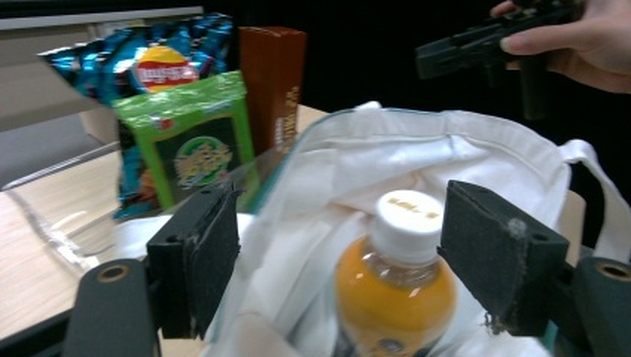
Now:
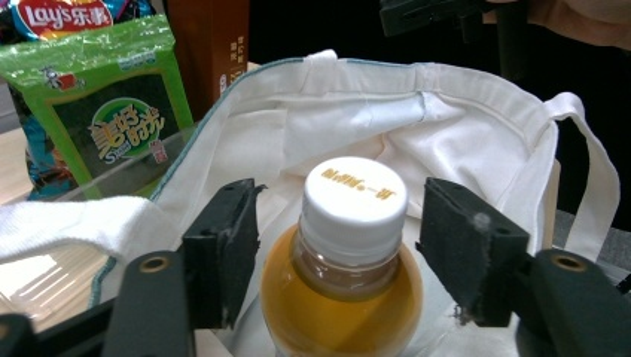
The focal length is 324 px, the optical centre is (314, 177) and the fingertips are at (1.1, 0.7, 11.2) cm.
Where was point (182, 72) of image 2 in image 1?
[249, 115]
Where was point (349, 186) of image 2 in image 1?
[406, 209]
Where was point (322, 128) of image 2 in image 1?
[365, 164]
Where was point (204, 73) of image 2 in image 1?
[264, 116]
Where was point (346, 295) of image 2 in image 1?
[401, 286]
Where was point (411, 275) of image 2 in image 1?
[448, 280]
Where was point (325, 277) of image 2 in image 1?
[387, 272]
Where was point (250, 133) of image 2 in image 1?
[307, 167]
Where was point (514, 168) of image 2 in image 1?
[533, 202]
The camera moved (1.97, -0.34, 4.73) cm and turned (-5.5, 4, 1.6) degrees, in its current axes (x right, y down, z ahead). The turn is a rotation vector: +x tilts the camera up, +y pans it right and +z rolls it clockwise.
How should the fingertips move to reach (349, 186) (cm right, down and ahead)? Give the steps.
Match in image 1: (406, 209)
Lens distortion: small
Without the rotation = (406, 209) rotated by (5.5, -4, -1.6) degrees = (382, 175)
Disparity in x = 382 − 349 = 33 px
Pixels from centre = 382 − 314 = 68 px
Depth = (focal length × move right − pixels from centre × move ahead) ÷ disparity = (324 × 1.97 − 68 × 4.73) ÷ 33 = (638.28 − 321.64) ÷ 33 = 316.64 ÷ 33 = 9.6 cm
Right of the camera = (x − centre x) × depth ÷ focal length = (349 − 314) × 9.6 ÷ 324 = 1.0 cm
Down from the camera = (y − centre y) × depth ÷ focal length = (186 − 177) × 9.6 ÷ 324 = 0.3 cm
Offset = (right, down, depth) − fingertips = (1.0, 0.3, 9.6) − (1.1, 0.7, 11.2) = (-0.1, -0.4, -1.6) cm
Would the fingertips close on that exact spot? yes
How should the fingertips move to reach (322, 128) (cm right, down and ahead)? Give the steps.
Match in image 1: (365, 164)
Lens distortion: small
Without the rotation = (365, 164) rotated by (5.5, -4, -1.6) degrees = (342, 132)
Disparity in x = 342 − 322 = 20 px
Pixels from centre = 342 − 314 = 28 px
Depth = (focal length × move right − pixels from centre × move ahead) ÷ disparity = (324 × 1.97 − 28 × 4.73) ÷ 20 = (638.28 − 132.44) ÷ 20 = 505.84 ÷ 20 = 25.3 cm
Right of the camera = (x − centre x) × depth ÷ focal length = (322 − 314) × 25.3 ÷ 324 = 0.6 cm
Down from the camera = (y − centre y) × depth ÷ focal length = (128 − 177) × 25.3 ÷ 324 = -3.8 cm
Offset = (right, down, depth) − fingertips = (0.6, -3.8, 25.3) − (1.1, 0.7, 11.2) = (-0.5, -4.5, 14.1) cm
Would the fingertips close on that exact spot? no
